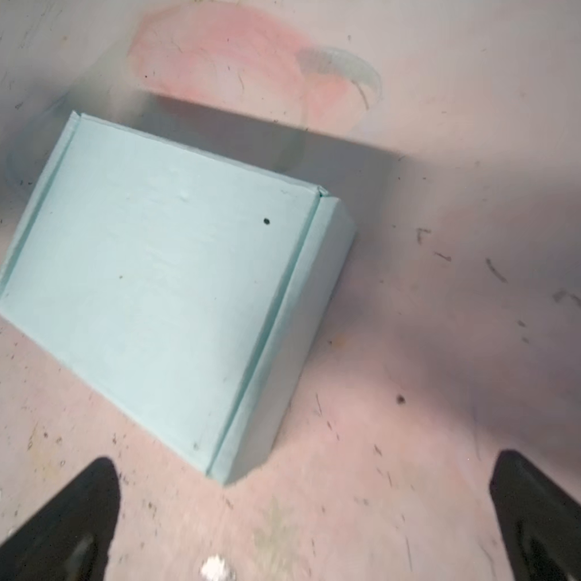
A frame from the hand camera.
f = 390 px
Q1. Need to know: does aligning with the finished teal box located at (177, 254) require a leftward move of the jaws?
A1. yes

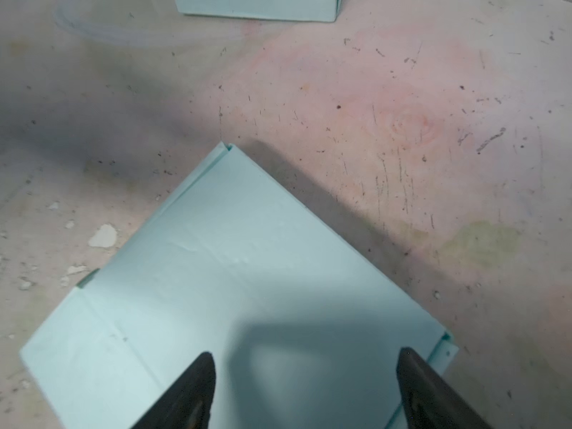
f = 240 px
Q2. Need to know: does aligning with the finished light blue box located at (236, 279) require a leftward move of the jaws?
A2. yes

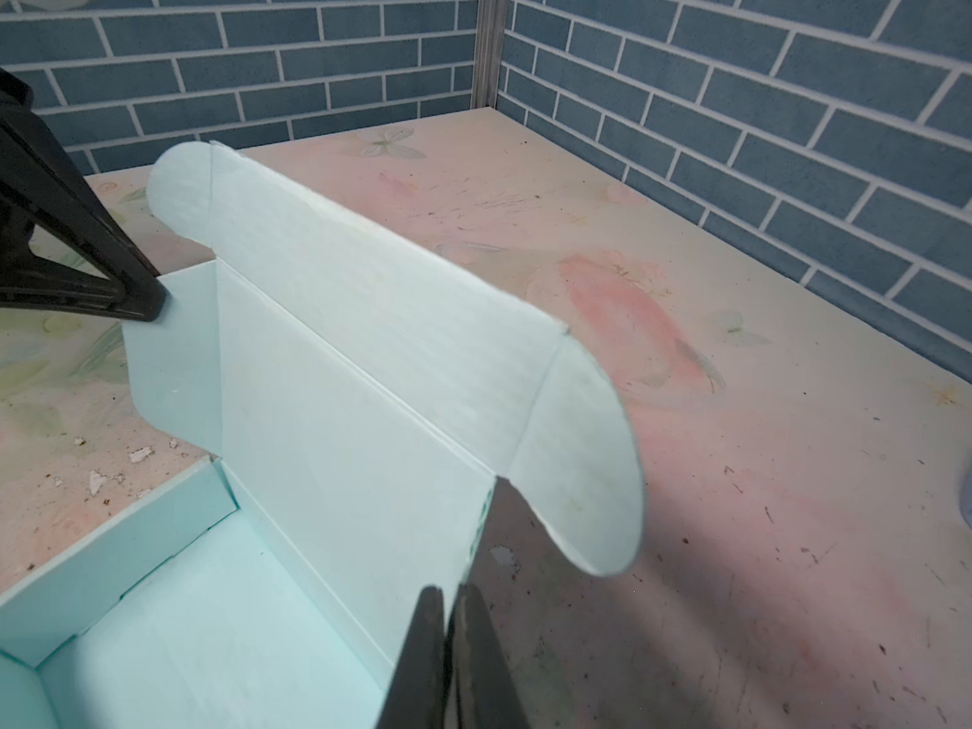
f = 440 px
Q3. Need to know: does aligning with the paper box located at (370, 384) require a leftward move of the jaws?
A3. yes

